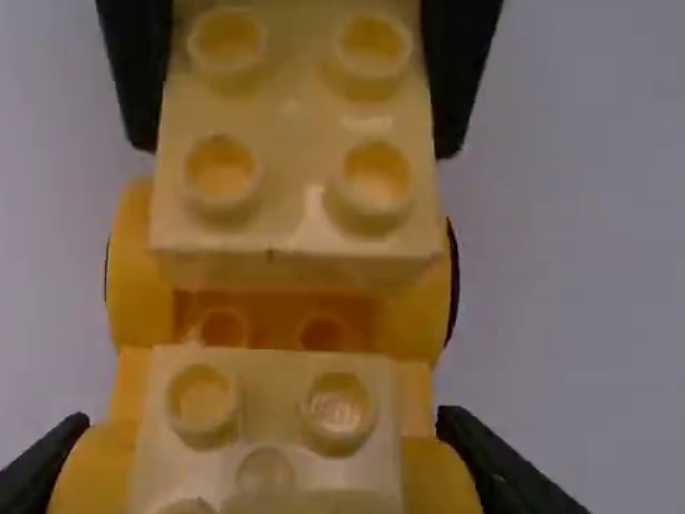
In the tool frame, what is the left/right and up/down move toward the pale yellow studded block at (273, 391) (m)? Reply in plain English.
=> To aim the arm at the pale yellow studded block at (273, 391), jog it 0.001 m right and 0.029 m up.
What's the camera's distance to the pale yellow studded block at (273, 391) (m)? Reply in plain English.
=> The image puts the pale yellow studded block at (273, 391) at a depth of 0.063 m.
